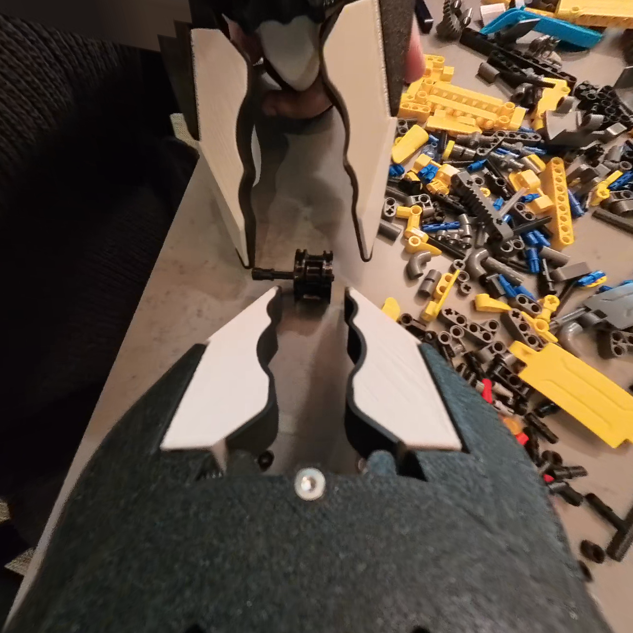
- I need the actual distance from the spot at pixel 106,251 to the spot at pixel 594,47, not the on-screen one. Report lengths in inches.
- 17.3 in
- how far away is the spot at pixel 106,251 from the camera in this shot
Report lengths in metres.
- 0.185 m
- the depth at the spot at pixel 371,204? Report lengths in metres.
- 0.131 m
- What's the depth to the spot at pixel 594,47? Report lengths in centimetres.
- 23.5 cm
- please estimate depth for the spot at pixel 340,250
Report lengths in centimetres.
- 17.5 cm
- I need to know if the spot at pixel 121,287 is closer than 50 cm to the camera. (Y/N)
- Y
